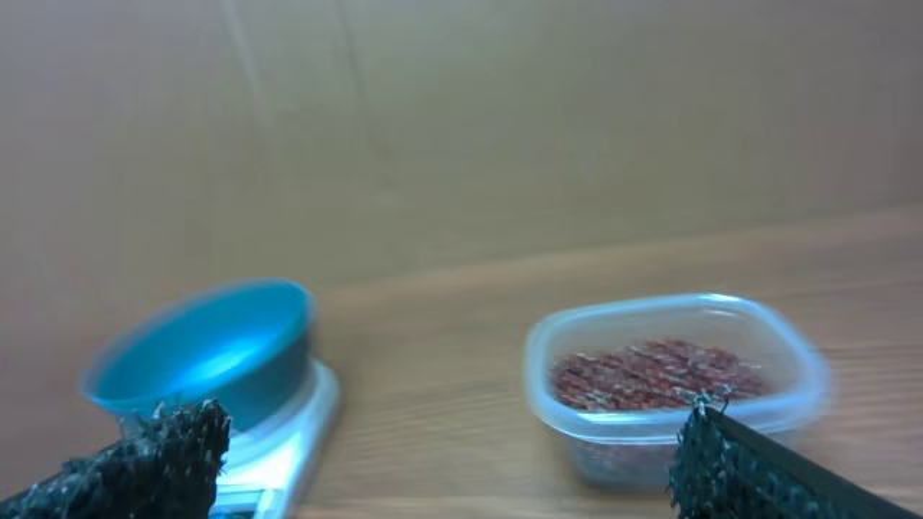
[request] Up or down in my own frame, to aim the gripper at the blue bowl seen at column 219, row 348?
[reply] Down.
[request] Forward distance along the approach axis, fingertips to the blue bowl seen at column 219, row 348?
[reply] About 29.5 cm.
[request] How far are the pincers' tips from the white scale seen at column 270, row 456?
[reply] About 30.6 cm.
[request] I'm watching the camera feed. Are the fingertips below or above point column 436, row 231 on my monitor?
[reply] Below.
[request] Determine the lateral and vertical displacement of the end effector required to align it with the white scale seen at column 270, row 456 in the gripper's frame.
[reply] Left 13.9 cm, then down 20.6 cm.
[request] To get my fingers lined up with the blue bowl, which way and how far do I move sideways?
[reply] Left 22.9 cm.
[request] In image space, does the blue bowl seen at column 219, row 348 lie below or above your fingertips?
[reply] Above.
